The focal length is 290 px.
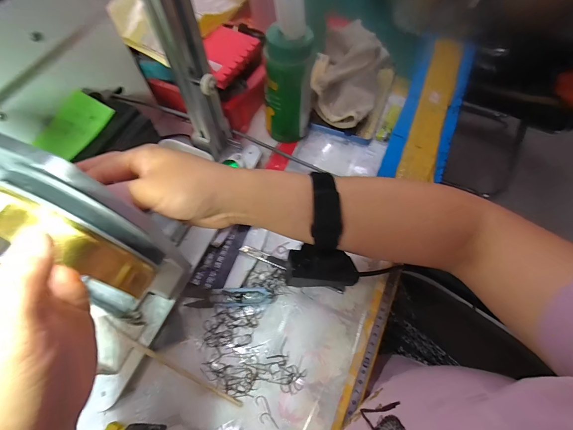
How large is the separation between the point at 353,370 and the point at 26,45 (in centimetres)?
41.6

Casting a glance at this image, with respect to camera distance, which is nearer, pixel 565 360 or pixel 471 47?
pixel 565 360

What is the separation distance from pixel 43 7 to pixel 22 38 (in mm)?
31

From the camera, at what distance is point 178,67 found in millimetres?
279

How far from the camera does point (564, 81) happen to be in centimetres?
69.2

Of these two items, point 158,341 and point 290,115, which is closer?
point 158,341

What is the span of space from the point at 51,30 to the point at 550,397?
1.442 feet

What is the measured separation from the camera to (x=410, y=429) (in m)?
0.212

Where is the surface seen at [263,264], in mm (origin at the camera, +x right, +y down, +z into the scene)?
(-28, 61, 354)

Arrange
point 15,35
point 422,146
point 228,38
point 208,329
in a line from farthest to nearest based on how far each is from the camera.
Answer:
point 422,146 → point 228,38 → point 208,329 → point 15,35

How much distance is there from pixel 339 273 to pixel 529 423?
0.523 feet

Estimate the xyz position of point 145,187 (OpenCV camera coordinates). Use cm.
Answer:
(-10.3, -2.0, 21.1)

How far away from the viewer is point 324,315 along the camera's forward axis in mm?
328

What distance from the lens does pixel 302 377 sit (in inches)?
11.89

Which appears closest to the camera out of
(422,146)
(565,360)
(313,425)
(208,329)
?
(565,360)

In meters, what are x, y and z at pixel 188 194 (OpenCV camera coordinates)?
(-0.074, -0.016, 0.217)

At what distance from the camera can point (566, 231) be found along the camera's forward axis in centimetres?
109.0

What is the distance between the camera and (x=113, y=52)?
34.0 centimetres

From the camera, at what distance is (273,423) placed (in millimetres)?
284

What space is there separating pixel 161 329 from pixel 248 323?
9.4cm

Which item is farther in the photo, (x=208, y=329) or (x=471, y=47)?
(x=471, y=47)

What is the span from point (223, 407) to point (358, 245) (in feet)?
0.693

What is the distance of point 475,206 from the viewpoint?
0.839ft
